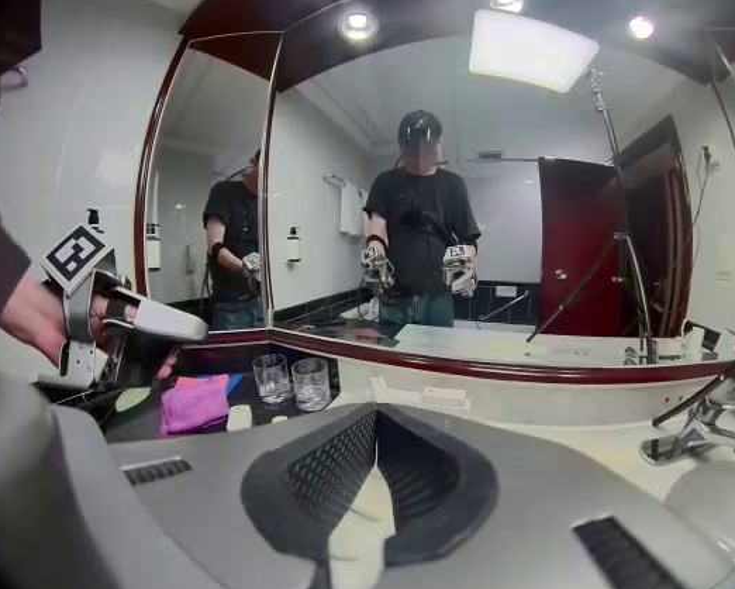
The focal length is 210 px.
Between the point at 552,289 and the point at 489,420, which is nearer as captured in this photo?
the point at 489,420

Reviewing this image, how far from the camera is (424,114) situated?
0.719 m

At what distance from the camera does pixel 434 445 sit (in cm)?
6.5

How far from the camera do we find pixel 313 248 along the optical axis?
3.851 feet

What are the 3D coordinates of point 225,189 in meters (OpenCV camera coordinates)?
(-0.759, -0.555, 0.951)

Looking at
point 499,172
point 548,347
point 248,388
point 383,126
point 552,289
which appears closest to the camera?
point 248,388

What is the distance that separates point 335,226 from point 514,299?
83.29 inches

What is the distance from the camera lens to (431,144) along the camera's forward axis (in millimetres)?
771

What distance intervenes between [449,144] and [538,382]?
2033 mm

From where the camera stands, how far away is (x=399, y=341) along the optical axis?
2.693 ft

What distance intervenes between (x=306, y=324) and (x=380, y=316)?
414 millimetres

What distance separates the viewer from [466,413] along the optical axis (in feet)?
1.004

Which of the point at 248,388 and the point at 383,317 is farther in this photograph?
the point at 383,317

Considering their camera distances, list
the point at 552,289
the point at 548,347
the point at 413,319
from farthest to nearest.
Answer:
the point at 552,289 → the point at 413,319 → the point at 548,347

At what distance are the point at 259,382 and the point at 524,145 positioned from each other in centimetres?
239.8

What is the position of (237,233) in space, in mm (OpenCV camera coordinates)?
(-688, -320, 1004)

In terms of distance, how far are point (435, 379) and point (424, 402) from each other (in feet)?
0.172

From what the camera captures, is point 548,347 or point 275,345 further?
point 548,347

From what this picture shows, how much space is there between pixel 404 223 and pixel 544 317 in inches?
49.81

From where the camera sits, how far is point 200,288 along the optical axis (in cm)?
150.8

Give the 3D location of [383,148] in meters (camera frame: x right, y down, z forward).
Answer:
(0.137, -1.358, 1.734)

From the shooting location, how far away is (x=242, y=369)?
22.01 inches

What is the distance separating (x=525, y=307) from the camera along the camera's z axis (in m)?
2.082
